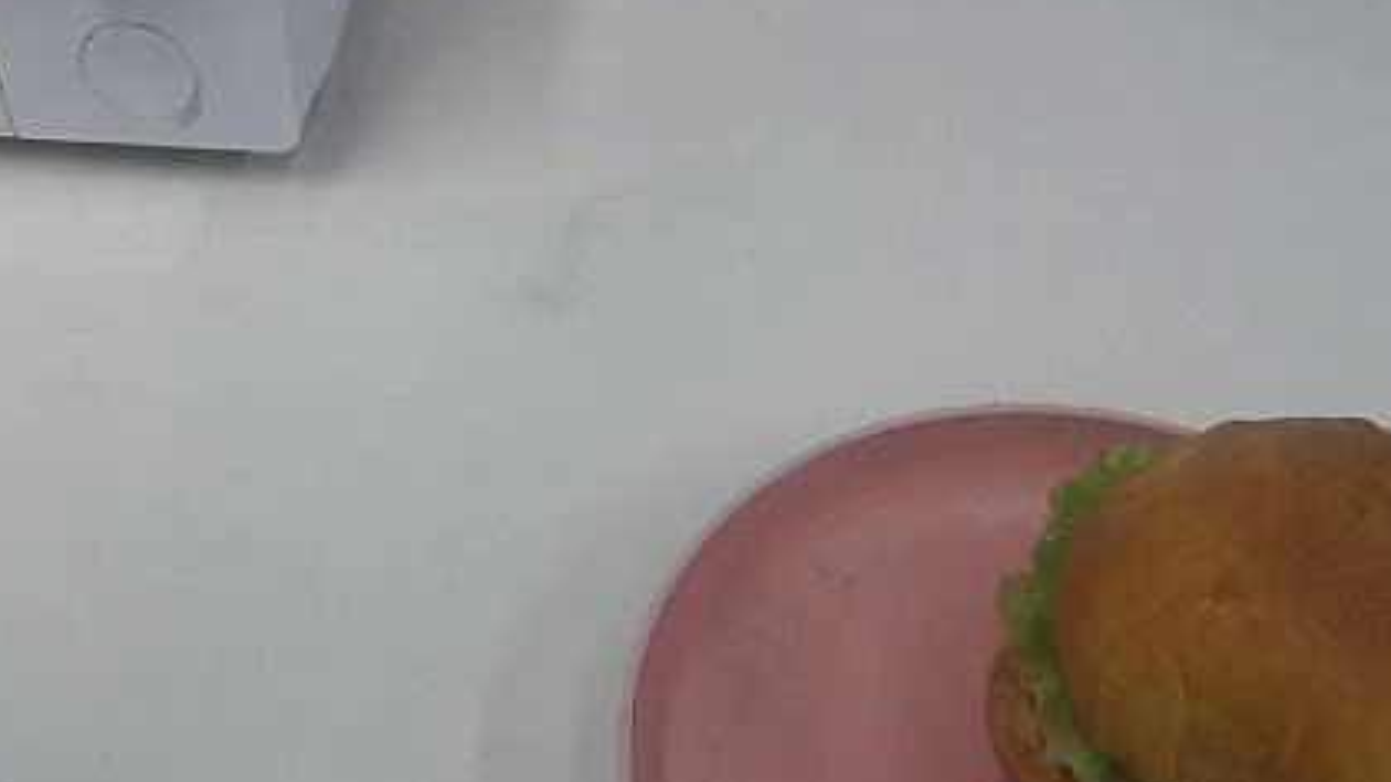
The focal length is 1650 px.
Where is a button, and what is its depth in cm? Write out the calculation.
Position in the image: (140, 67)
Edges: (81, 55), (200, 85)
Size in pixels = sqrt((200 - 81)^2 + (85 - 55)^2) = 123 px
Physical size: about 3.7 cm
Distance = focal length * physical size / size in pixels = 1650 * 3.7 / 123 = 49.6 cm
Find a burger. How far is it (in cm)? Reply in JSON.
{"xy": [1293, 657], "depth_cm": 30.9}
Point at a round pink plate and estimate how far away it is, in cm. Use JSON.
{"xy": [823, 740], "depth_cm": 39.5}
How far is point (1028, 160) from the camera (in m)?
0.537
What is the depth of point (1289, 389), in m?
0.470
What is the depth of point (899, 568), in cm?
42.6
